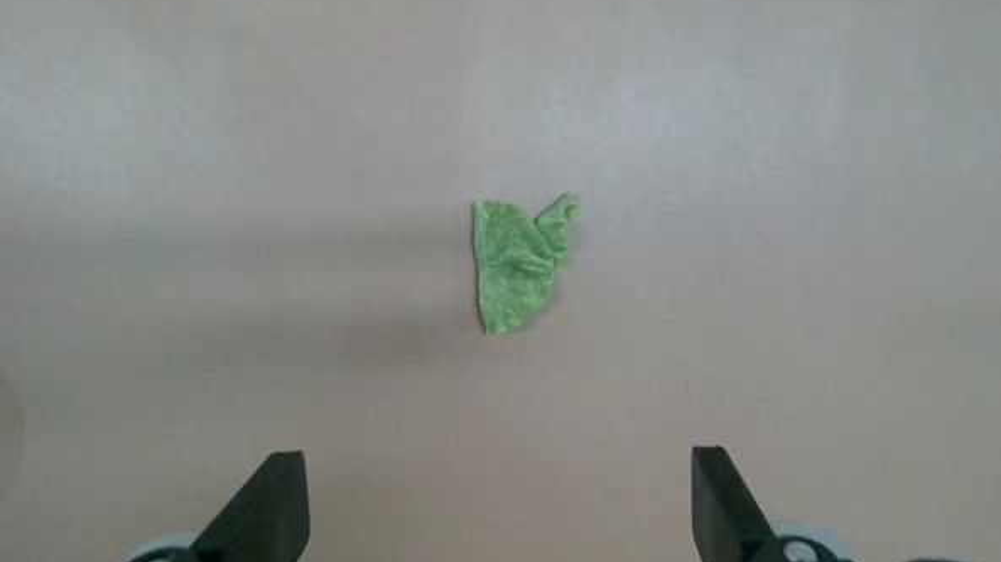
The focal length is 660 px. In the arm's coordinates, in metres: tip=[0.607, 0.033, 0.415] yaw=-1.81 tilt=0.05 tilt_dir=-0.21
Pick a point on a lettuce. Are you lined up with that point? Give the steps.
Lettuce: pixel (520, 264)
Going straight down, the gripper lands at: (528, 259)
Error right in the picture ≈ -0.007 m
Error up in the picture ≈ -0.005 m
Picture right, in the arm's axes = (cos(yaw), sin(yaw)) = (cos(-1.81), sin(-1.81)) = (-0.237, -0.972)
Picture up, in the arm's axes = (-sin(yaw), cos(yaw)) = (0.972, -0.237)
Move = error right · picture right + error up · picture up = -0.007 · (-0.237, -0.972) + (-0.005) · (0.972, -0.237) = (-0.003, 0.008) m
New position = tip + move = (0.607, 0.033) + (-0.003, 0.008) = (0.604, 0.041) m
Length of the move = √((-0.003)² + 0.008²) = 0.009 m
Lined up (within 0.02 m)? 0.009 < 0.02, so yes
